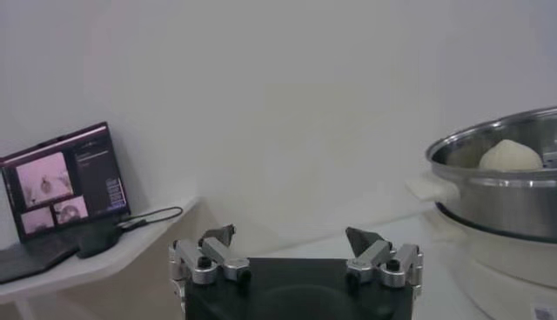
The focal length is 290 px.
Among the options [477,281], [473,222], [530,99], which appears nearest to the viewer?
[473,222]

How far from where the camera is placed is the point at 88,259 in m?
0.496

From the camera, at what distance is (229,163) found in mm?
750

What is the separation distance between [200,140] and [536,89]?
2.560 feet

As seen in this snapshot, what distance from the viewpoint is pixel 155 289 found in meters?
0.835

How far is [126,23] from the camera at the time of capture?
2.356 ft

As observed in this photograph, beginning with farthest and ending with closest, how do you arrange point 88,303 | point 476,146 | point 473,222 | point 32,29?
1. point 88,303
2. point 32,29
3. point 476,146
4. point 473,222

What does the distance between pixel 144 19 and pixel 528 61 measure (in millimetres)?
888

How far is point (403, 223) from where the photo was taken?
688 millimetres

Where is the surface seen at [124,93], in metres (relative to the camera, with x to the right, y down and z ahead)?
(-0.410, -0.179, 0.752)

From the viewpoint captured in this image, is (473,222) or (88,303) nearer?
(473,222)

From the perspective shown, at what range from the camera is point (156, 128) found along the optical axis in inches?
29.84

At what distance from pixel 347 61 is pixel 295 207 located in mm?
382

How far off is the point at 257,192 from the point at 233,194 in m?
0.064

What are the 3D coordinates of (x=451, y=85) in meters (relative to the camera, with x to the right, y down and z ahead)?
(0.392, -0.173, 0.649)

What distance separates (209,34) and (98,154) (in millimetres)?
424

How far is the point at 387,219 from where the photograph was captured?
72.0 centimetres

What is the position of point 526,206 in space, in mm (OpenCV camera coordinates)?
(239, 44, 275)

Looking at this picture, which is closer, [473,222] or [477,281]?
[473,222]

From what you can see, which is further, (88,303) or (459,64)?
(88,303)

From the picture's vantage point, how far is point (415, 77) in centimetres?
65.7

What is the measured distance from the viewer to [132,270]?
83.2cm

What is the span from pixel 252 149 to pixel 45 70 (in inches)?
23.86
